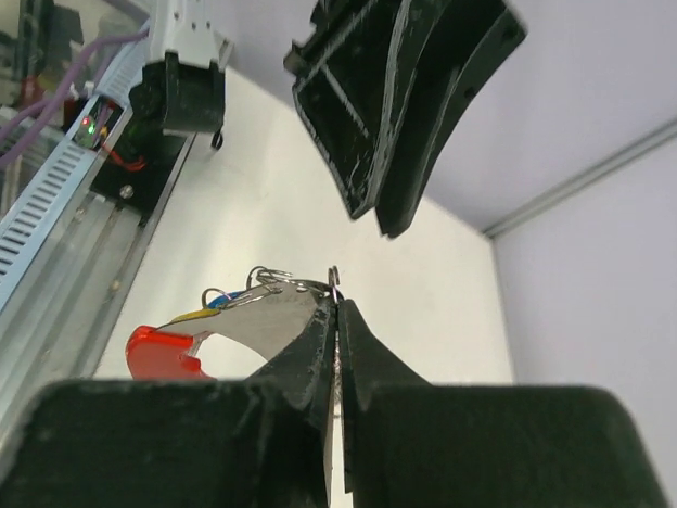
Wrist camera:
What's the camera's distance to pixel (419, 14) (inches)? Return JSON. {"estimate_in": 7.0}
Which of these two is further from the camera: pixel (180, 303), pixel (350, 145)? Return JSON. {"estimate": "pixel (180, 303)"}
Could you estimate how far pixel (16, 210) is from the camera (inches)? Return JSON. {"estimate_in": 16.3}
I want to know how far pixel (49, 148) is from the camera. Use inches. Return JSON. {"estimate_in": 18.6}
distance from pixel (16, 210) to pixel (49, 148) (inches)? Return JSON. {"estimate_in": 3.7}
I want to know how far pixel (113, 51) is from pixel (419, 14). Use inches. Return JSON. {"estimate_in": 22.3}
